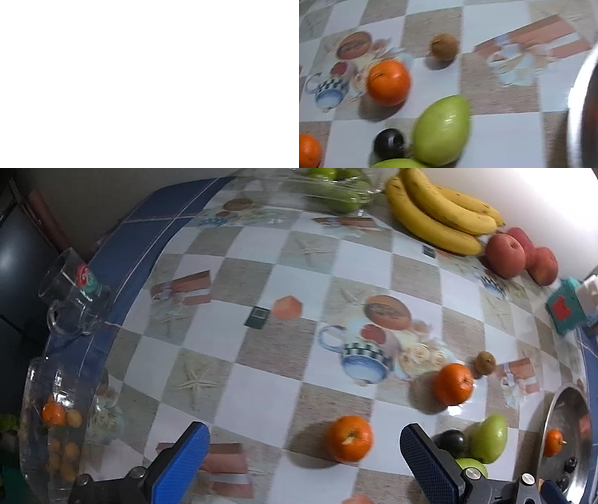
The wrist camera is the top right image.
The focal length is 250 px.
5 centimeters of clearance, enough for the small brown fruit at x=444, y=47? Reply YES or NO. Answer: YES
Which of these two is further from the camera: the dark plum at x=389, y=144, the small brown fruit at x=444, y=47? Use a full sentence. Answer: Between the dark plum at x=389, y=144 and the small brown fruit at x=444, y=47, the more distant from the lens is the small brown fruit.
